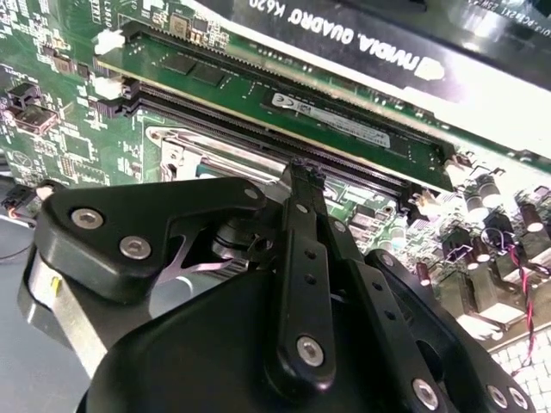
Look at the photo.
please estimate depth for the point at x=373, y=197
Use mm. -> 174 mm
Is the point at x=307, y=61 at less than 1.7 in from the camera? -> No
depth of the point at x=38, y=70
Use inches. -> 6 in
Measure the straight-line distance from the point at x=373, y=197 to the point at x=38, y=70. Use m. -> 0.17 m
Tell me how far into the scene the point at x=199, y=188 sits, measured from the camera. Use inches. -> 4 in
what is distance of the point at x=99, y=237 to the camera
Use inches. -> 3 in
